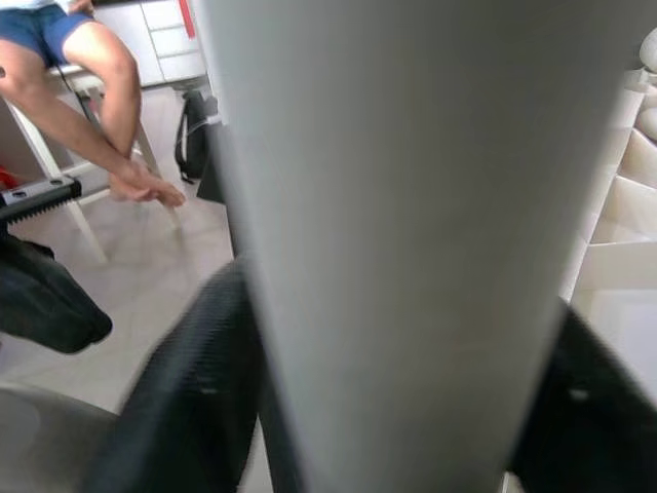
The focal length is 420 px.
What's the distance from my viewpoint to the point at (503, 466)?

Its depth is about 7 cm.

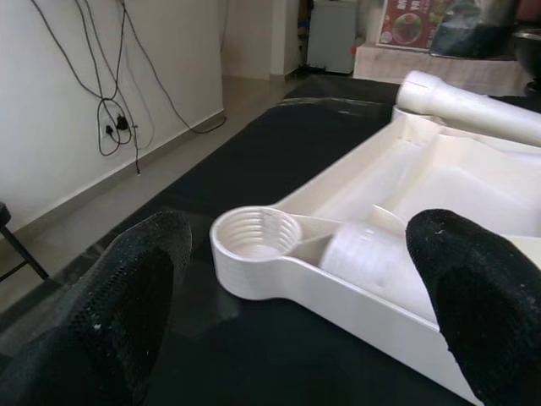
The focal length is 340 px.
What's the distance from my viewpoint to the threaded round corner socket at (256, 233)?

Its depth is about 18 cm.

